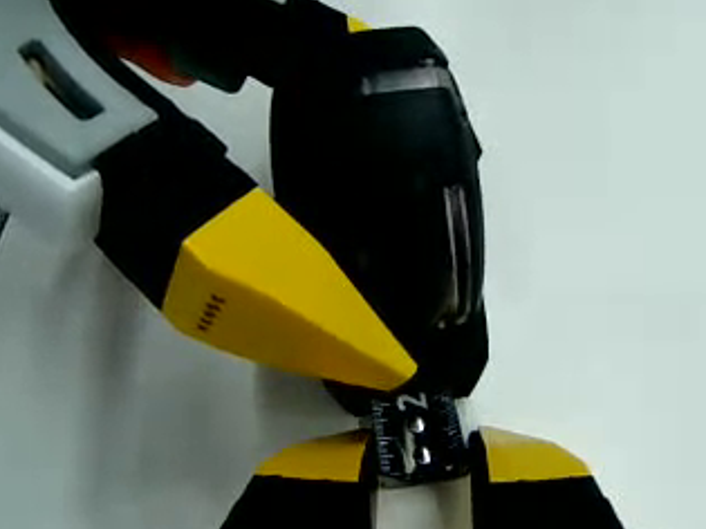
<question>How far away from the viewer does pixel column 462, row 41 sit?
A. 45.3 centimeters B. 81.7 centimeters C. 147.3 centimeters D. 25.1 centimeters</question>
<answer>D</answer>
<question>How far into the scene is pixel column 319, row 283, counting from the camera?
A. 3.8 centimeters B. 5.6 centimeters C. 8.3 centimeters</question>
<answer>C</answer>
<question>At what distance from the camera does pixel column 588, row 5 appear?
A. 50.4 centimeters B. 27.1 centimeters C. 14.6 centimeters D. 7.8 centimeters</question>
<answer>B</answer>
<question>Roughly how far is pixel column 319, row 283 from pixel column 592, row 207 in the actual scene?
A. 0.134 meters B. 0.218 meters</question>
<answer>A</answer>
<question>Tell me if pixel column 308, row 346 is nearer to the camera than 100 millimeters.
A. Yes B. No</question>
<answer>A</answer>
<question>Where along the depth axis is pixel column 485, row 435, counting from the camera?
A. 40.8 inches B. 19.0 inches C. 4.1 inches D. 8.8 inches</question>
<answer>C</answer>
